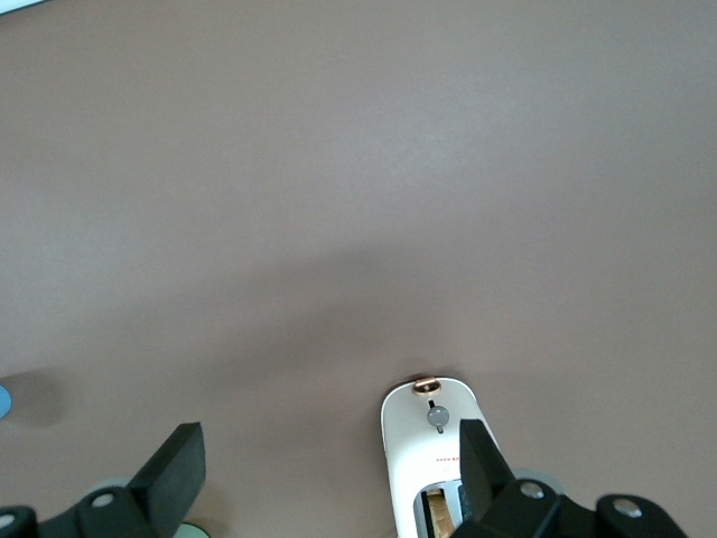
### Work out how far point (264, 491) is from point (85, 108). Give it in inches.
23.6 inches

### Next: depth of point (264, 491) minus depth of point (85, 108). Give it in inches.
3.6 inches

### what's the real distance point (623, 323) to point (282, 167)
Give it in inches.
20.3 inches

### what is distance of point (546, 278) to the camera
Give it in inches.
23.4 inches

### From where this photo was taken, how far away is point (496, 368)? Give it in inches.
24.3 inches

